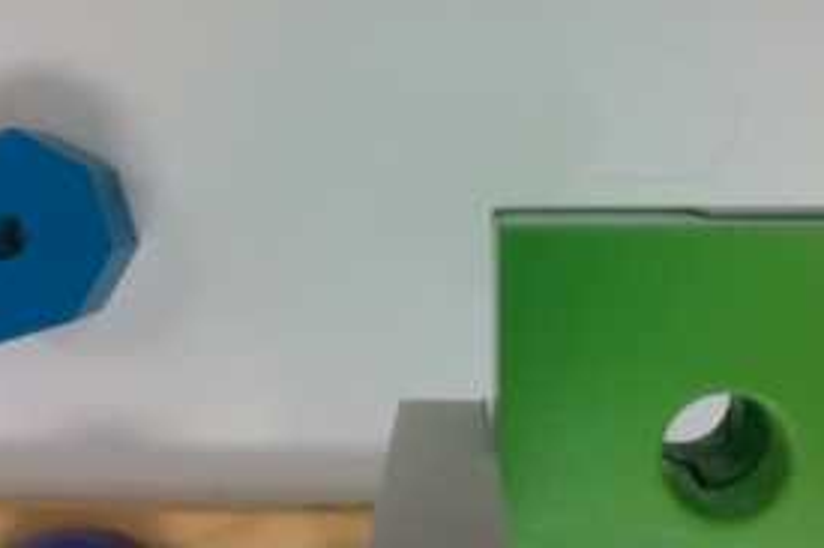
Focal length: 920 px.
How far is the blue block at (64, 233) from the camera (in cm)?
32.9
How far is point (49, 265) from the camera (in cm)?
31.9
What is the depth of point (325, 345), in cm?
34.9
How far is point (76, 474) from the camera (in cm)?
34.7
